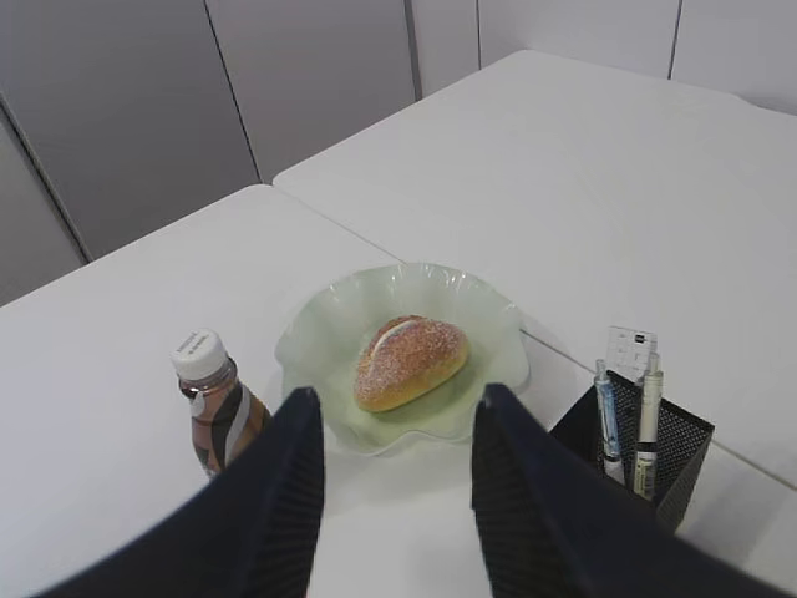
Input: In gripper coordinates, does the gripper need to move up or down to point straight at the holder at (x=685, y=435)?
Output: Down.
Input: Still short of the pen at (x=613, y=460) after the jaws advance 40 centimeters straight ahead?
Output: No.
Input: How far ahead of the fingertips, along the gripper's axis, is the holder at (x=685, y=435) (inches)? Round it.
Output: Around 8 inches.
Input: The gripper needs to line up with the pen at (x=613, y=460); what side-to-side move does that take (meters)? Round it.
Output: Right: 0.14 meters.
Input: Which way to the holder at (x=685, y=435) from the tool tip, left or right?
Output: Right.
